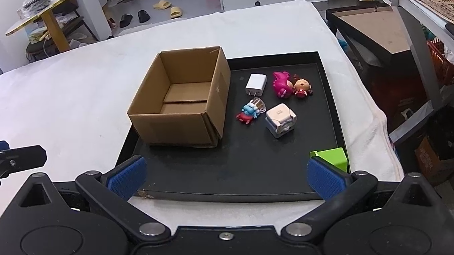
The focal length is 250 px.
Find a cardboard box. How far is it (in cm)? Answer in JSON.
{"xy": [179, 103], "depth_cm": 56.1}
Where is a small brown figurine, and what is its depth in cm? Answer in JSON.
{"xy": [301, 87], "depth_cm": 50.6}
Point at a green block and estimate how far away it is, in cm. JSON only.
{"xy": [335, 156], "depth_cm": 35.6}
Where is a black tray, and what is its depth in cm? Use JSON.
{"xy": [251, 167], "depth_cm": 42.6}
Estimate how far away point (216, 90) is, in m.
0.461
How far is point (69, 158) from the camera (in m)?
0.514
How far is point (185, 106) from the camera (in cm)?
55.3
